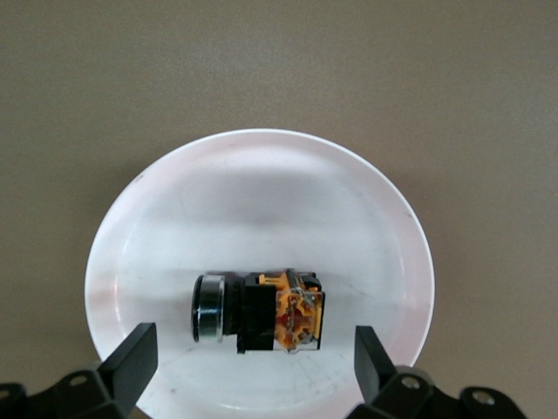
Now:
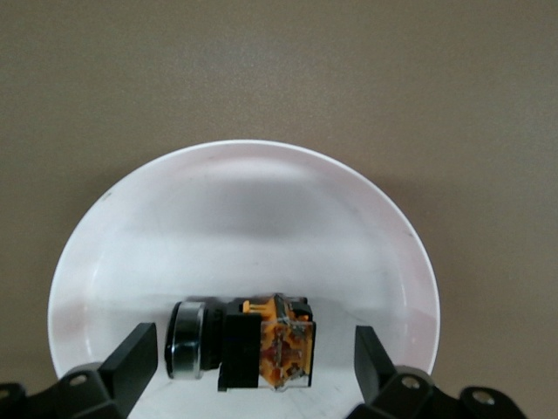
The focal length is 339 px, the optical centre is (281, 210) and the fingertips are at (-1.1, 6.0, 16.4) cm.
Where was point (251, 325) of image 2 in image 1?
[267, 295]
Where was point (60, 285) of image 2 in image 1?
[95, 259]
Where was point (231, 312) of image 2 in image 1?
[249, 283]
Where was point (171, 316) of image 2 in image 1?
[196, 286]
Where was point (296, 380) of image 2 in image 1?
[307, 344]
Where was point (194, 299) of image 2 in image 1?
[214, 273]
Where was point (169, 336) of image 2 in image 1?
[195, 304]
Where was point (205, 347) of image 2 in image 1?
[226, 314]
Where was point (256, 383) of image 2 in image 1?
[272, 346]
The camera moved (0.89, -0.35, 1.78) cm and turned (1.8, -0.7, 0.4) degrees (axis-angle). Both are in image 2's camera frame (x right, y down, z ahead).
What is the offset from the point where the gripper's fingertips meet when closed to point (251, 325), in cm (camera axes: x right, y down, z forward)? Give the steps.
In image 1: (267, 295)
Lens distortion: small
Corrected for the turn = (267, 295) rotated by (-1.8, 0.7, -0.4) degrees = (272, 306)
Parallax in x = 272 - 251 = 21 px
Pixels from centre = 272 - 281 = -9 px
Depth = (focal length × move right - pixels from centre × move ahead) / parallax = (339 × 0.89 - (-9) × 1.78) / 21 = (301.71 - (-16.02)) / 21 = 317.73 / 21 = 15.1 cm
Right of the camera = (x - centre x) × depth / focal length = (251 - 281) × 15.1 / 339 = -1.3 cm
Down from the camera = (y - centre y) × depth / focal length = (325 - 210) × 15.1 / 339 = 5.1 cm
Offset = (right, down, depth) - fingertips = (-1.3, 5.1, 15.1) - (-1.1, 6.0, 16.4) = (-0.2, -0.9, -1.3) cm
Would the fingertips close on that exact spot? yes
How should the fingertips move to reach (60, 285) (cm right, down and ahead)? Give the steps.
In image 1: (95, 259)
Lens distortion: small
Corrected for the turn = (95, 259) rotated by (-1.8, 0.7, -0.4) degrees = (100, 271)
Parallax in x = 100 - 60 = 40 px
Pixels from centre = 100 - 281 = -181 px
Depth = (focal length × move right - pixels from centre × move ahead) / parallax = (339 × 0.89 - (-181) × 1.78) / 40 = (301.71 - (-322.18)) / 40 = 623.89 / 40 = 15.6 cm
Right of the camera = (x - centre x) × depth / focal length = (60 - 281) × 15.6 / 339 = -10.2 cm
Down from the camera = (y - centre y) × depth / focal length = (285 - 210) × 15.6 / 339 = 3.5 cm
Offset = (right, down, depth) - fingertips = (-10.2, 3.5, 15.6) - (-1.1, 6.0, 16.4) = (-9.1, -2.5, -0.8) cm
Would the fingertips close on that exact spot? no
